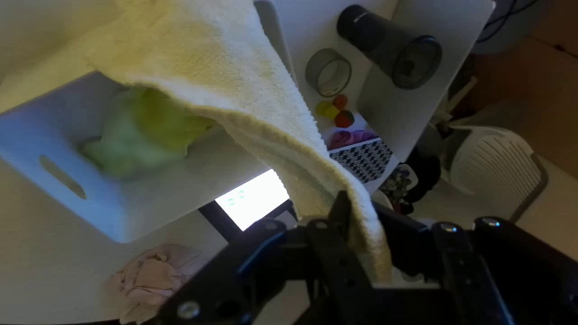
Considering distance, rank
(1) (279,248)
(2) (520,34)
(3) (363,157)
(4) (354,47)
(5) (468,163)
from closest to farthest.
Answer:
(1) (279,248) → (4) (354,47) → (3) (363,157) → (2) (520,34) → (5) (468,163)

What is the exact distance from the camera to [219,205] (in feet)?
2.505

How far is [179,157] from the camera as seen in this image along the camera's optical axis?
2.192 ft

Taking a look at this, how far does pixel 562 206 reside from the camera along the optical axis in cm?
145.2

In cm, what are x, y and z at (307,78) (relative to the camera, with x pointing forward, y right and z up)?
(70.8, 3.7, 18.3)

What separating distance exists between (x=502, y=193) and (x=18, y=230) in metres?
1.772

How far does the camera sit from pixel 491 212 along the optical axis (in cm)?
168.9

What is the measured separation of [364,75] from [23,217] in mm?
771

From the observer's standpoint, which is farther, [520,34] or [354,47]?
[520,34]

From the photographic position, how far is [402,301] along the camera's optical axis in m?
0.090

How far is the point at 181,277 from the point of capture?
2.938 feet

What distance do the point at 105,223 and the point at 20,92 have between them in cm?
24.0

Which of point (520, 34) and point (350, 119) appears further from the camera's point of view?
point (520, 34)

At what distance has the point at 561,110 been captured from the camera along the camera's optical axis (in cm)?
145.6

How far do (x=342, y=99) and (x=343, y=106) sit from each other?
0.95 inches

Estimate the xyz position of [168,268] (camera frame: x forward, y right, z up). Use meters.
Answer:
(0.869, -0.320, -0.273)

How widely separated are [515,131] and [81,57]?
1786mm

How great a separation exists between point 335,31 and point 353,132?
28.5 centimetres

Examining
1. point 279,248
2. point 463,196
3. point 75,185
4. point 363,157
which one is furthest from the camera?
point 463,196

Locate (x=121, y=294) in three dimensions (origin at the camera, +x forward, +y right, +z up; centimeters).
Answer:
(89.0, -45.3, -35.1)

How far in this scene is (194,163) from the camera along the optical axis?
2.173 feet

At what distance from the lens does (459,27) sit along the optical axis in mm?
547

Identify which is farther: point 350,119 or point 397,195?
point 397,195
